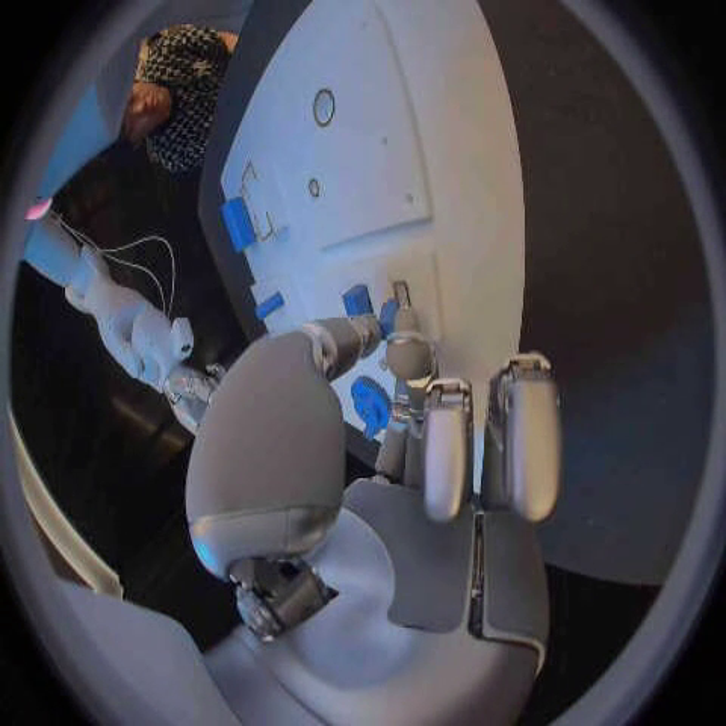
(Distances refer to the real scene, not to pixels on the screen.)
Straight-line distance, the spot at (280, 189) to the spot at (384, 195): 123 millimeters.
With the spot at (527, 186) set to zero depth, the spot at (381, 218) sits at 53 millimeters.
Measured point to point, the spot at (528, 322) and the spot at (452, 357) are 58 millimeters apart.
Looking at the spot at (452, 357) and the spot at (502, 204), what sits nearer the lens is the spot at (502, 204).
Given the spot at (280, 189) and the spot at (528, 322), the farther one from the lens is the spot at (280, 189).
The estimated depth of the spot at (384, 195) from the camera is 108 millimeters.
Going straight from the spot at (527, 186) to the spot at (502, 204) covers 15 millimeters.
